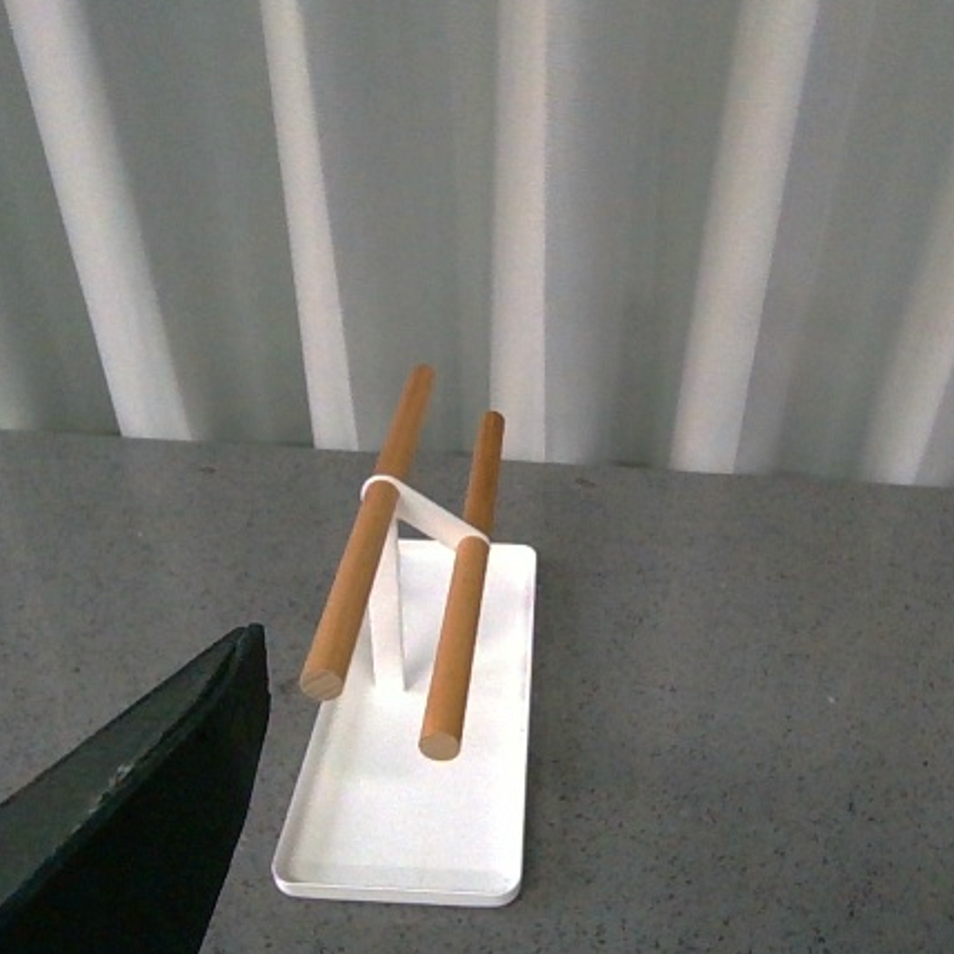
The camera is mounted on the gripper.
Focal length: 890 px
The move that takes the tool tip to the white tray-based rack at (x=414, y=786), in its own frame, is 7.1 cm left, 27.5 cm down and 22.1 cm forward.
